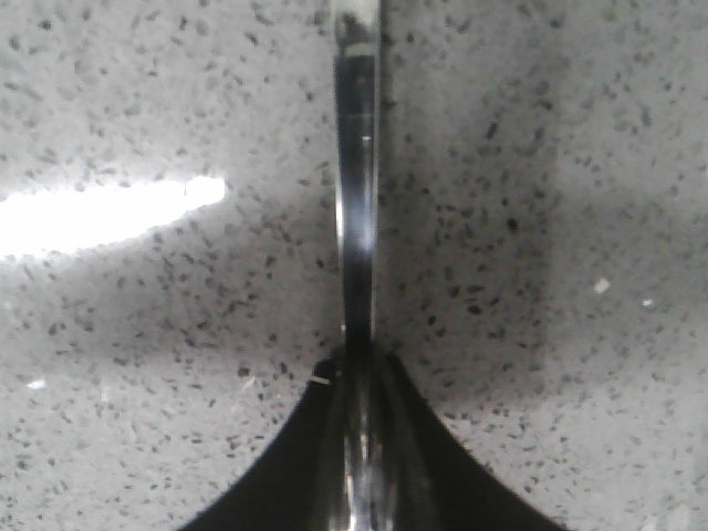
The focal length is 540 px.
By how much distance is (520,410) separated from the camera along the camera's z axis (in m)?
0.133

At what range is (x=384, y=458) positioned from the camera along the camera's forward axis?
0.288 ft

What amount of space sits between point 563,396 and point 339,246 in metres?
0.068

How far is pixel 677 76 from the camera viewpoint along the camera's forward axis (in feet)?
0.356

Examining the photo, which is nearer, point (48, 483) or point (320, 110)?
point (320, 110)

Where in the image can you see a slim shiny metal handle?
(356, 199)

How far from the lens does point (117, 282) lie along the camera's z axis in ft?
0.365

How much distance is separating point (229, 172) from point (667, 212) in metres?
0.093

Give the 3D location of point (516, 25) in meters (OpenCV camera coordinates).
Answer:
(0.031, -0.042, 0.102)

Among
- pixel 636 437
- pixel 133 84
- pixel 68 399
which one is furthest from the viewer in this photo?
pixel 636 437

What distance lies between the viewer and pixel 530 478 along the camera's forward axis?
0.141 metres

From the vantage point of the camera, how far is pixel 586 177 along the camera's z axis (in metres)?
0.114

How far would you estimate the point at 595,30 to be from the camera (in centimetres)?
10.4

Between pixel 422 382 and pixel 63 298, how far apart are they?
0.260 feet

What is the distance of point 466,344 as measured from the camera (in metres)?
0.125

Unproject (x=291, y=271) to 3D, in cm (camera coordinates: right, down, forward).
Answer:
(-1.2, 0.4, 11.4)

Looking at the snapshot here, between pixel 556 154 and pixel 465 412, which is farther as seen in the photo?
pixel 465 412

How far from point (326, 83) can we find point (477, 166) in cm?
3.4
